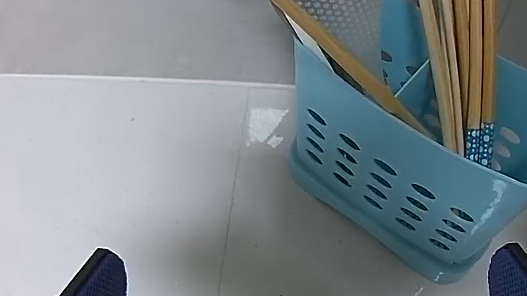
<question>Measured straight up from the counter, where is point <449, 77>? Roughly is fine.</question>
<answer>Its height is 12 cm.</answer>
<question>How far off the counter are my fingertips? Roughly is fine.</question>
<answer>The tips are 17 cm up.</answer>
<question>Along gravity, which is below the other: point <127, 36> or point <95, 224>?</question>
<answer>It's point <95, 224>.</answer>
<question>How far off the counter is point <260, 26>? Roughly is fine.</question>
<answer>Its height is 7 cm.</answer>
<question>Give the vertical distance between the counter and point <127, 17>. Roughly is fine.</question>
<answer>Its height is 7 cm.</answer>
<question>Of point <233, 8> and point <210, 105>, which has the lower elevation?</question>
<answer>It's point <210, 105>.</answer>
